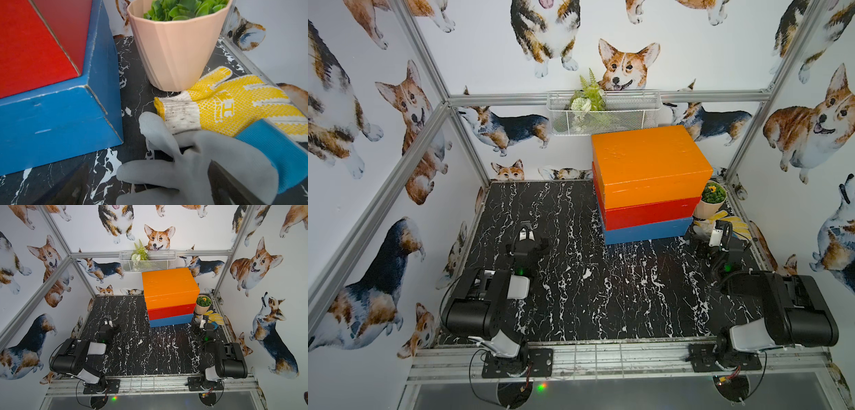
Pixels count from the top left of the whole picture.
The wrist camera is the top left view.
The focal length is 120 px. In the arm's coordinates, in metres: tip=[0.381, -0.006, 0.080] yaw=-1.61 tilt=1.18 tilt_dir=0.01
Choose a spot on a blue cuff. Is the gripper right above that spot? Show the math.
Blue cuff: at (278, 153)
Going straight down, the gripper lands at: (154, 177)
Offset right in the picture: about 0.139 m
Offset up in the picture: about 0.021 m
Picture right, in the arm's axes = (cos(yaw), sin(yaw)) = (cos(-1.61), sin(-1.61)) = (-0.039, -0.999)
Picture up, in the arm's axes = (-sin(yaw), cos(yaw)) = (0.999, -0.039)
Move = offset right * picture right + offset up * picture up = 0.139 * (-0.039, -0.999) + 0.021 * (0.999, -0.039) = (0.016, -0.140) m
Goal = tip + move = (0.381, -0.006) + (0.016, -0.140) = (0.397, -0.146) m
Length of the move = sqrt(0.016^2 + (-0.140)^2) = 0.141 m
Lined up (within 0.02 m)? 0.141 >= 0.02, so no
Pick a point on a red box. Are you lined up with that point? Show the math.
Red box: at (18, 44)
Going straight down, the gripper lands at: (154, 177)
Offset right in the picture: about -0.067 m
Offset up in the picture: about 0.043 m
Picture right, in the arm's axes = (cos(yaw), sin(yaw)) = (cos(-1.61), sin(-1.61)) = (-0.039, -0.999)
Picture up, in the arm's axes = (-sin(yaw), cos(yaw)) = (0.999, -0.039)
Move = offset right * picture right + offset up * picture up = -0.067 * (-0.039, -0.999) + 0.043 * (0.999, -0.039) = (0.046, 0.065) m
Goal = tip + move = (0.381, -0.006) + (0.046, 0.065) = (0.427, 0.059) m
Length of the move = sqrt(0.046^2 + 0.065^2) = 0.080 m
Lined up (within 0.02 m)? 0.080 >= 0.02, so no
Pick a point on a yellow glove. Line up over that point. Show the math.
Yellow glove: at (233, 104)
Going straight down, the gripper lands at: (154, 177)
Offset right in the picture: about 0.120 m
Offset up in the picture: about 0.087 m
Picture right, in the arm's axes = (cos(yaw), sin(yaw)) = (cos(-1.61), sin(-1.61)) = (-0.039, -0.999)
Picture up, in the arm's axes = (-sin(yaw), cos(yaw)) = (0.999, -0.039)
Move = offset right * picture right + offset up * picture up = 0.120 * (-0.039, -0.999) + 0.087 * (0.999, -0.039) = (0.082, -0.123) m
Goal = tip + move = (0.381, -0.006) + (0.082, -0.123) = (0.463, -0.129) m
Length of the move = sqrt(0.082^2 + (-0.123)^2) = 0.148 m
Already lined up (within 0.02 m)? 0.148 >= 0.02, so no
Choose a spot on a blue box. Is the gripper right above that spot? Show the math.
Blue box: at (46, 115)
Going straight down, the gripper lands at: (154, 177)
Offset right in the picture: about -0.084 m
Offset up in the picture: about 0.033 m
Picture right, in the arm's axes = (cos(yaw), sin(yaw)) = (cos(-1.61), sin(-1.61)) = (-0.039, -0.999)
Picture up, in the arm's axes = (-sin(yaw), cos(yaw)) = (0.999, -0.039)
Move = offset right * picture right + offset up * picture up = -0.084 * (-0.039, -0.999) + 0.033 * (0.999, -0.039) = (0.036, 0.083) m
Goal = tip + move = (0.381, -0.006) + (0.036, 0.083) = (0.417, 0.077) m
Length of the move = sqrt(0.036^2 + 0.083^2) = 0.090 m
Lined up (within 0.02 m)? 0.090 >= 0.02, so no
